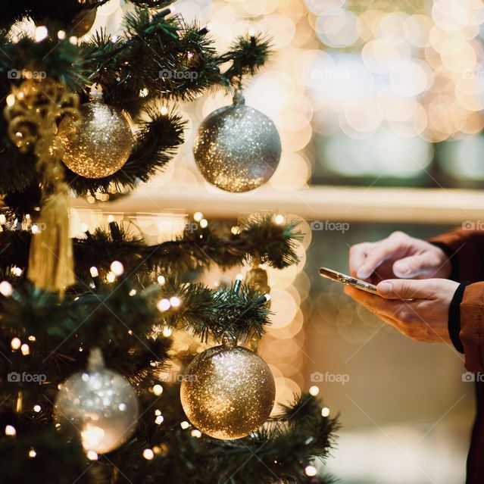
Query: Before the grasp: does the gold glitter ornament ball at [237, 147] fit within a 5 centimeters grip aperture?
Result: no
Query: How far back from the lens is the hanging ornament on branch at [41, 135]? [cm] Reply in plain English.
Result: It's about 80.2 centimeters away.
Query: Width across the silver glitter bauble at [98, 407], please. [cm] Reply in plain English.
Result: It measures about 8.6 centimeters.
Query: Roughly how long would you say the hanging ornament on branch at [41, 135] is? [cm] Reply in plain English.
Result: About 21.4 centimeters, I think.
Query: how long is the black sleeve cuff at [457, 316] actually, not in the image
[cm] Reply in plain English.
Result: 7.6 centimeters.
